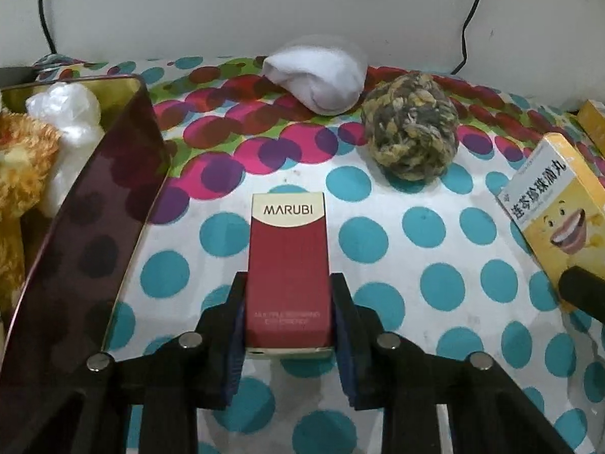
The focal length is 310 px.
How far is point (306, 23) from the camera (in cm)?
22.2
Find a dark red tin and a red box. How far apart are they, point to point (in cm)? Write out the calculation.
Dark red tin: pixel (91, 233), depth ≈ 10.2 cm
Red box: pixel (287, 269), depth ≈ 10.5 cm
Gap across the image ≈ 7.7 cm
Depth gap = 10.5 − 10.2 = 0.3 cm
Total distance = √(gap across the image² + depth gap²) = √(7.7² + 0.3²) = 7.7 cm
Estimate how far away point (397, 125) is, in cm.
13.8
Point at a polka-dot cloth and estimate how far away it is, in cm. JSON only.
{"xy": [436, 284], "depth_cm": 12.9}
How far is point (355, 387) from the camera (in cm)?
6.6
